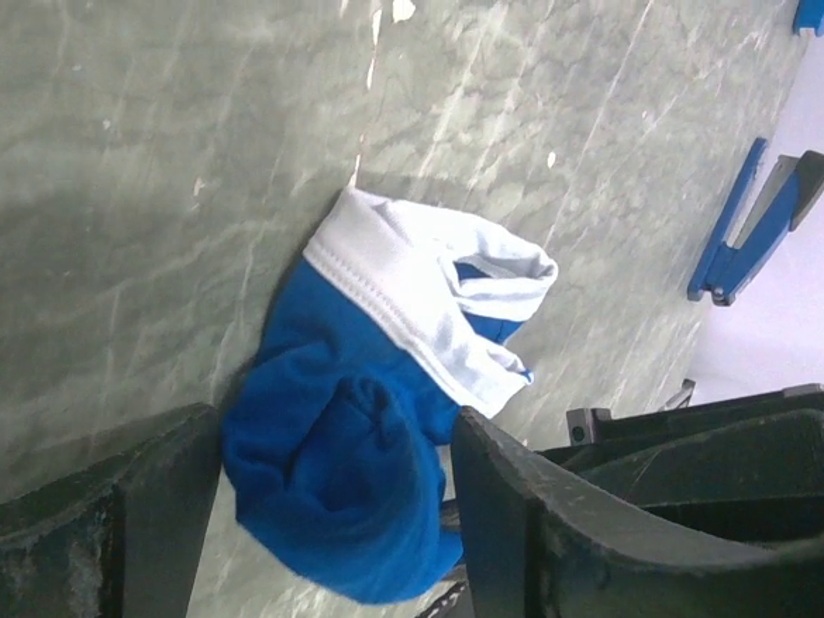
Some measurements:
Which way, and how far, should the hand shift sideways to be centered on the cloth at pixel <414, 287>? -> The side offset from the fingertips to the cloth at pixel <414, 287> works out to 0.9 inches to the right.
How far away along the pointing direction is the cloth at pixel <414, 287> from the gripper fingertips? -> To be level with the cloth at pixel <414, 287>, the gripper must still advance 1.2 inches.
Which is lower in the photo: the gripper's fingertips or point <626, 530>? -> Point <626, 530> is lower in the photo.
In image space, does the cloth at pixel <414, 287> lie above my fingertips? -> Yes.
